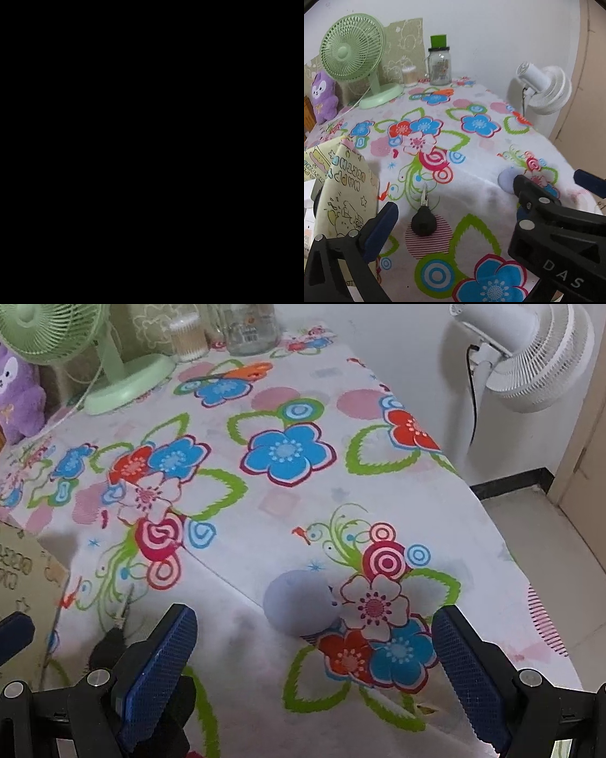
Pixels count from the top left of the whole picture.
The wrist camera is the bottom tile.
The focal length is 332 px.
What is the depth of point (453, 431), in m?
0.831
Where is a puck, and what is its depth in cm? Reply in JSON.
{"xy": [298, 603], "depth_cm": 18.1}
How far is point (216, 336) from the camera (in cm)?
51.9
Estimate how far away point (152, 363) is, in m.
0.454
